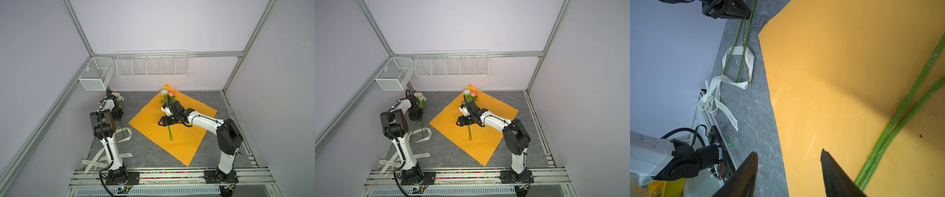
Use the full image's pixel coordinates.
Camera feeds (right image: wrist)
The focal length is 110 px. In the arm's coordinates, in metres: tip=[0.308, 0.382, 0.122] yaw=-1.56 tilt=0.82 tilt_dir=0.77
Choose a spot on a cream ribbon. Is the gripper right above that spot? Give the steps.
Cream ribbon: at (747, 58)
Going straight down, the gripper lands at: (827, 132)
Error right in the picture ≈ -0.216 m
Error up in the picture ≈ 0.169 m
Picture right, in the arm's axes = (cos(yaw), sin(yaw)) = (cos(-1.56), sin(-1.56)) = (0.011, -1.000)
Picture up, in the arm's axes = (-sin(yaw), cos(yaw)) = (1.000, 0.011)
Move = error right × picture right + error up × picture up = -0.216 × (0.011, -1.000) + 0.169 × (1.000, 0.011) = (0.167, 0.218) m
Target = tip + move = (0.308, 0.382) + (0.167, 0.218) = (0.475, 0.600) m
Length of the move = √(0.167² + 0.218²) = 0.275 m
Lined up (within 0.02 m)? 0.275 ≥ 0.02, so no
